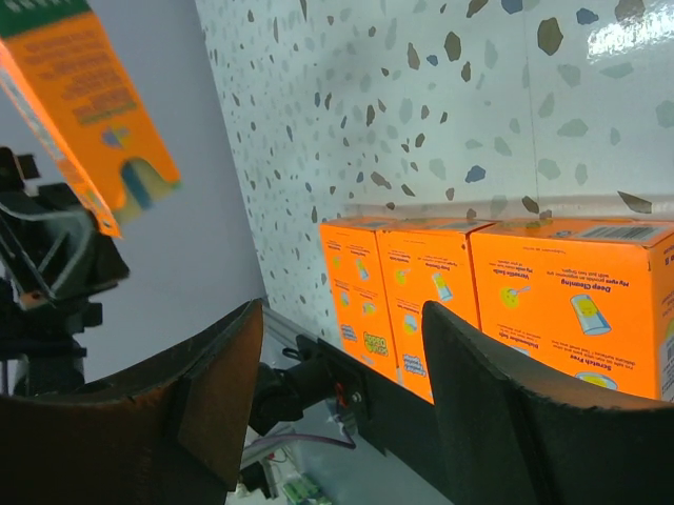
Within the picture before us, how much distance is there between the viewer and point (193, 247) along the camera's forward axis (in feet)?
2.542

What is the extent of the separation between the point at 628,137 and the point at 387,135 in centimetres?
19.7

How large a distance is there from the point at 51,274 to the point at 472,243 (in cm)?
30.3

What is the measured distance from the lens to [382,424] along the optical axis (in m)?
0.526

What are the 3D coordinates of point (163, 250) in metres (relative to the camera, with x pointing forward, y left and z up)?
(0.750, 0.330, 0.015)

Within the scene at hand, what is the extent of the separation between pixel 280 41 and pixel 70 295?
0.353 meters

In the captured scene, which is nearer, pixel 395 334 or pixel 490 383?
pixel 490 383

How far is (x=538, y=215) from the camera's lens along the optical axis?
10.38 inches

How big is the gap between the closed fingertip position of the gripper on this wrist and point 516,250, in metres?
0.129

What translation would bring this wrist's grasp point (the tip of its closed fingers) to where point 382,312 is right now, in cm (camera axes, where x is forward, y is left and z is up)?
(22.9, -3.5, -3.1)

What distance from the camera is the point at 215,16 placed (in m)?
0.624

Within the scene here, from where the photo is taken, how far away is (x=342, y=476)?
721mm

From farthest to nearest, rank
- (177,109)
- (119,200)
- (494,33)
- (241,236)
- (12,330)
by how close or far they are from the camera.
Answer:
1. (241,236)
2. (177,109)
3. (12,330)
4. (494,33)
5. (119,200)

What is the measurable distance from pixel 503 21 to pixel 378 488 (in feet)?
1.960

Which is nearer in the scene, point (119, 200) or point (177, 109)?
point (119, 200)

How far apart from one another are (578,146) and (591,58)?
45mm

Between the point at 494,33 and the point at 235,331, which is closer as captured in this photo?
the point at 235,331

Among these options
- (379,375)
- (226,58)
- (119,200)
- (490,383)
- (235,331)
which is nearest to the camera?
(490,383)

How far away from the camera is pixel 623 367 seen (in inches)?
7.82

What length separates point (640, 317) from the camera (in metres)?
0.185

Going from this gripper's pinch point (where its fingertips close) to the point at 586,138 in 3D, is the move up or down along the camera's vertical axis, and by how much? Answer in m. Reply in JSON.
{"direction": "up", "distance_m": 0.084}

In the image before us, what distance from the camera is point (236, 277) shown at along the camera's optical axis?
2.706ft

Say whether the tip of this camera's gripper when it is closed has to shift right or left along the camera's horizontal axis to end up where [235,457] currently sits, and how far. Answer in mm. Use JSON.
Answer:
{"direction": "left", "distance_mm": 28}

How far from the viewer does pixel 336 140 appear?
0.439m

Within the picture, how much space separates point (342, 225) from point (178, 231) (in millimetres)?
469

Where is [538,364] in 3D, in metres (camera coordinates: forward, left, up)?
(0.088, -0.041, -0.023)

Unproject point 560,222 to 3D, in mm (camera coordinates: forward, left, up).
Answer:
(243, -127, 21)
